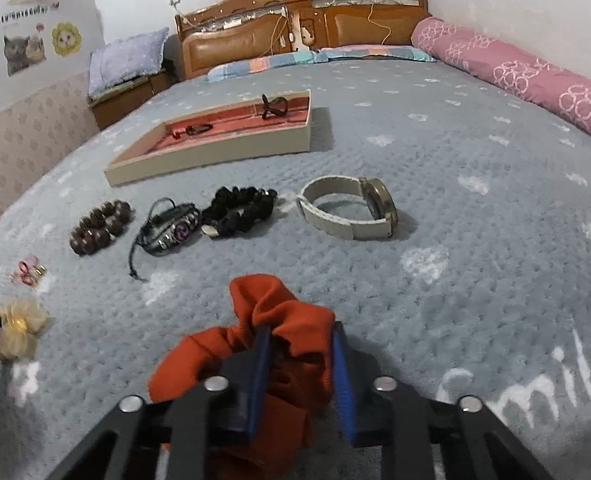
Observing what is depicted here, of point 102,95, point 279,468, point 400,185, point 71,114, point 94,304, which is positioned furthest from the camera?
point 102,95

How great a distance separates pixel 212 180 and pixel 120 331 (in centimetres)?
21.5

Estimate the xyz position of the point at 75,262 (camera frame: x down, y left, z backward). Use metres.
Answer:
(0.022, 0.251, -0.256)

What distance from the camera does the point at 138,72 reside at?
1.51 metres

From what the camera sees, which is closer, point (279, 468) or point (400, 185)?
point (279, 468)

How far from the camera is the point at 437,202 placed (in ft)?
0.77

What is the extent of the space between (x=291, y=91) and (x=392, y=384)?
813 mm

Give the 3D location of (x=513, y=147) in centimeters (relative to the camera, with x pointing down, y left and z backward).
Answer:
(-14.0, -31.5, -31.2)

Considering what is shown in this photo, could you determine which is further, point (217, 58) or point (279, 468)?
point (217, 58)

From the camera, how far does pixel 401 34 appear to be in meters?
1.44

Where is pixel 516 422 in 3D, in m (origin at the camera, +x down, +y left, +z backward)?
(0.086, -0.107, -0.085)

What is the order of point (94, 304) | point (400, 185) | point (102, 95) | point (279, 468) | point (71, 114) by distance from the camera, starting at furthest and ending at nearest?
point (102, 95) → point (71, 114) → point (400, 185) → point (94, 304) → point (279, 468)

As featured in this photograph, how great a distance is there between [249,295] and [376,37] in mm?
2012

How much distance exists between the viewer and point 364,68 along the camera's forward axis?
3.429 ft

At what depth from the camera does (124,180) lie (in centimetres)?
39.2

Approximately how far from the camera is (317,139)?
388 millimetres

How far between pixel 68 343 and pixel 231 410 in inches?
7.68

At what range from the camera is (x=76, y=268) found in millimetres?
247

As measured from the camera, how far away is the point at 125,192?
0.37 m

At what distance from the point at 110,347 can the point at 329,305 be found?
6.03 inches

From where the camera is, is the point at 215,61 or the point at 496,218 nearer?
the point at 496,218

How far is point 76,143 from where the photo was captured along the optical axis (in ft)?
4.99

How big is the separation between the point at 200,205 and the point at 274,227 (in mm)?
99
